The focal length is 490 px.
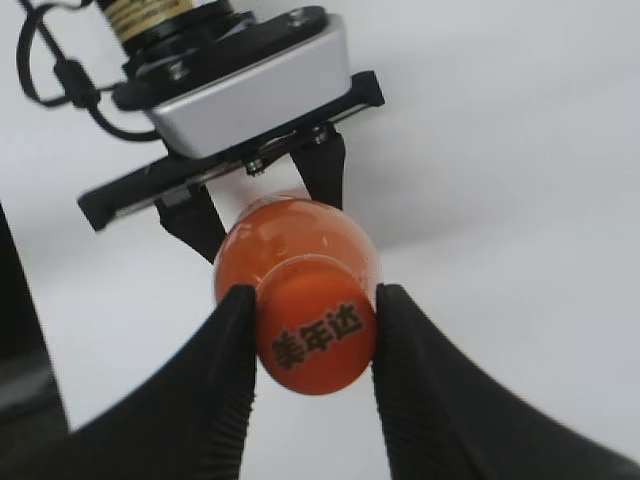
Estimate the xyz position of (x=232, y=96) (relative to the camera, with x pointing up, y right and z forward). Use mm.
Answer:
(42, -30, 163)

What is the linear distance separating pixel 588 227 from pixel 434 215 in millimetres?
117

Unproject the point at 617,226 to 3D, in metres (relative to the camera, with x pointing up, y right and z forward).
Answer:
(-0.004, 0.221, 0.371)

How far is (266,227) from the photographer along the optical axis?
16.2cm

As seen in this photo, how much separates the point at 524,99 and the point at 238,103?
265 millimetres

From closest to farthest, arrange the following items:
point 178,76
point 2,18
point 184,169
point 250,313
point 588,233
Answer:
point 250,313
point 178,76
point 184,169
point 2,18
point 588,233

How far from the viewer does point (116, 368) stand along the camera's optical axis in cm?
34.6

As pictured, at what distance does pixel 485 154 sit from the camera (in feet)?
1.177

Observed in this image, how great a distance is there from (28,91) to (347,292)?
0.228 metres

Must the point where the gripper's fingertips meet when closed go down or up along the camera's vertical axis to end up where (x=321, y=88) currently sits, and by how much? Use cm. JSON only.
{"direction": "up", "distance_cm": 7.3}

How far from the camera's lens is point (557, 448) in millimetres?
60

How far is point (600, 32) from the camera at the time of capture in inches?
14.16

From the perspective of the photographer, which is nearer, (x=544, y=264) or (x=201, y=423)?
(x=201, y=423)

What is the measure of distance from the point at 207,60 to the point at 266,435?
0.284 m

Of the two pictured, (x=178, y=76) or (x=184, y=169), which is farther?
(x=184, y=169)

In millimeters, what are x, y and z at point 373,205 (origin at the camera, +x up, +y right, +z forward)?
(11, 37, 355)

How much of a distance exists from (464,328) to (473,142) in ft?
0.450

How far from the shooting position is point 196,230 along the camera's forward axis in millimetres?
251

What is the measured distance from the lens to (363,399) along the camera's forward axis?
363mm

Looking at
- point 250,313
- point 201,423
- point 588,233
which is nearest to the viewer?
point 201,423

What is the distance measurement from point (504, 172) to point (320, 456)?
248 mm

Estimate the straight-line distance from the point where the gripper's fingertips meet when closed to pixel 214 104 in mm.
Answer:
84

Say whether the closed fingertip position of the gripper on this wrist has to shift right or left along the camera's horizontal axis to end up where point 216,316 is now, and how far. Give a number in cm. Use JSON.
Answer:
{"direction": "left", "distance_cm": 2.0}

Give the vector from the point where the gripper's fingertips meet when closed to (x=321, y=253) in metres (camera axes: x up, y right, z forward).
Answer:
(0.016, 0.001, 0.026)

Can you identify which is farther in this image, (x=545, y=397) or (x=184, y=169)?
(x=545, y=397)

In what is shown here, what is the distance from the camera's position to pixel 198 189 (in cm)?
25.7

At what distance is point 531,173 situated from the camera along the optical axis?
14.27 inches
